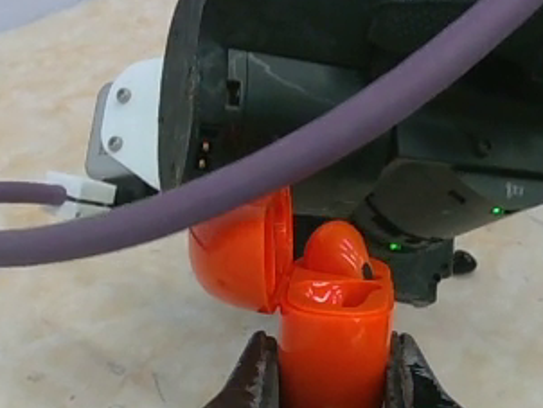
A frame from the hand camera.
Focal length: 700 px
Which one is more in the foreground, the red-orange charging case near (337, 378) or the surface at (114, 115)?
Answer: red-orange charging case near (337, 378)
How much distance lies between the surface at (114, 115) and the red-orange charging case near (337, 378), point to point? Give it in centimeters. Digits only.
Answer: 18.4
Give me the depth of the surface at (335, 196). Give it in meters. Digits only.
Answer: 0.189
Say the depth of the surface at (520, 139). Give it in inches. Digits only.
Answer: 7.6
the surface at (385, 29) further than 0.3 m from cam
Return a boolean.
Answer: false
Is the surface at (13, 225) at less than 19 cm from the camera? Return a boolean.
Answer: false
